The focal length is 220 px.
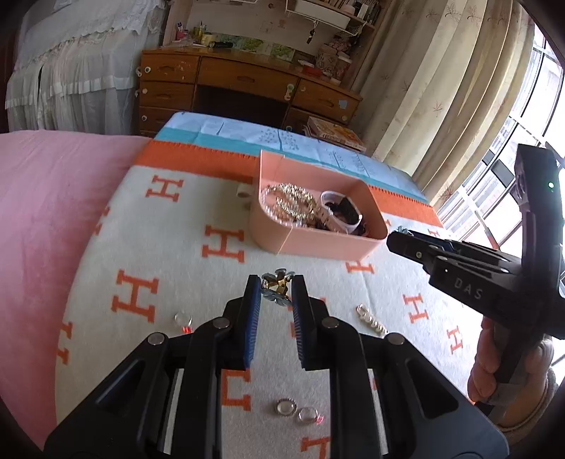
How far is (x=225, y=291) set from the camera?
201 millimetres

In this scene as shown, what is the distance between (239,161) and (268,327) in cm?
25.8

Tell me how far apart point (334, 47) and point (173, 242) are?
5.104 ft

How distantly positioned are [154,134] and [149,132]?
0.120 feet

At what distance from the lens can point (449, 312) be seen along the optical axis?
260 mm

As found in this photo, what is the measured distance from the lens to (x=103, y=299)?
14.9 cm

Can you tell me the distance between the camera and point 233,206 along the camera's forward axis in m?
0.277

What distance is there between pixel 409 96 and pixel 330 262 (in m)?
0.833

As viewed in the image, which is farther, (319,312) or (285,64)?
(285,64)

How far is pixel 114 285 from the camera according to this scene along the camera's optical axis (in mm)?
163

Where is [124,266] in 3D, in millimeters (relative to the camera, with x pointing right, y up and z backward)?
(-157, -46, -179)

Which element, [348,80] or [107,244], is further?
[348,80]

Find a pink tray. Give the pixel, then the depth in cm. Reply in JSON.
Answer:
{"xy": [317, 247], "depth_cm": 24.6}

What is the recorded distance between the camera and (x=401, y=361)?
0.177ft

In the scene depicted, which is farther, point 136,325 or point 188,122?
point 188,122

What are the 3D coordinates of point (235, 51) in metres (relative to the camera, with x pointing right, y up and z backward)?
(-0.261, 1.061, -1.029)

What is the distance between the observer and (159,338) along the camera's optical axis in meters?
0.067

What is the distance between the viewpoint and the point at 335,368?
0.056 meters

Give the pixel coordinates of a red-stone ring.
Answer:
(183,322)

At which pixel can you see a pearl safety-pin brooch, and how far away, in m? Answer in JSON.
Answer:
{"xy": [371, 319], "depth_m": 0.218}
